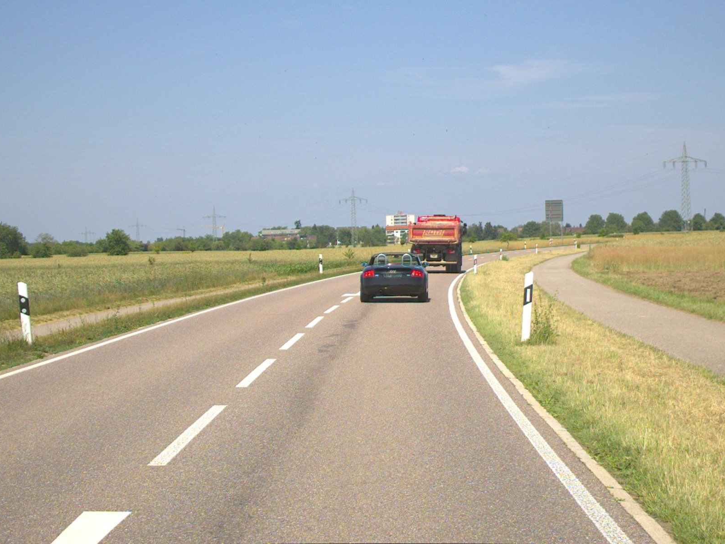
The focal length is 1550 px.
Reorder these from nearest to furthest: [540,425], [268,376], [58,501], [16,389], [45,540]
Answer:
[45,540], [58,501], [540,425], [16,389], [268,376]

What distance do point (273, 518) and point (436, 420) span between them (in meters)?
4.87

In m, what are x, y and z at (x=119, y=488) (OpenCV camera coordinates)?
(-1.50, 1.32, 9.62)

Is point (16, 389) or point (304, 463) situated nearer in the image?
point (304, 463)

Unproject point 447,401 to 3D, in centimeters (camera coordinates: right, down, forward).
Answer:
(83, 125, 1511)

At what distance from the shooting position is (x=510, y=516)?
8728 millimetres

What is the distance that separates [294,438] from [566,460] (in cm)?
231

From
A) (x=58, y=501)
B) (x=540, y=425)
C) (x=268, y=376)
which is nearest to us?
(x=58, y=501)

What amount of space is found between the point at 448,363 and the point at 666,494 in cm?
1057

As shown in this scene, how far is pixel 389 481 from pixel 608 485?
1.42 metres

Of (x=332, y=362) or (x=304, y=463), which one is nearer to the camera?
(x=304, y=463)

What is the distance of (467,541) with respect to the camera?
7.98m

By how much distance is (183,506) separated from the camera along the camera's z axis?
911 centimetres

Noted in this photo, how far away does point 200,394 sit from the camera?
1573 centimetres

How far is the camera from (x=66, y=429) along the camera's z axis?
500 inches

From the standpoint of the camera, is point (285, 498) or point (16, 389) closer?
point (285, 498)

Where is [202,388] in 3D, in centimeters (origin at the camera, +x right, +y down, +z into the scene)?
(-168, 122, 1639)

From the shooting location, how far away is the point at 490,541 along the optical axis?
7952mm

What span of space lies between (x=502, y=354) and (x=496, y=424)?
8.55 metres

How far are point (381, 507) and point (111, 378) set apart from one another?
916cm

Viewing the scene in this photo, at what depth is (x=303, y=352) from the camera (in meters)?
21.7

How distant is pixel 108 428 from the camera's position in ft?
42.4

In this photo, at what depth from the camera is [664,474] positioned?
9.82 m
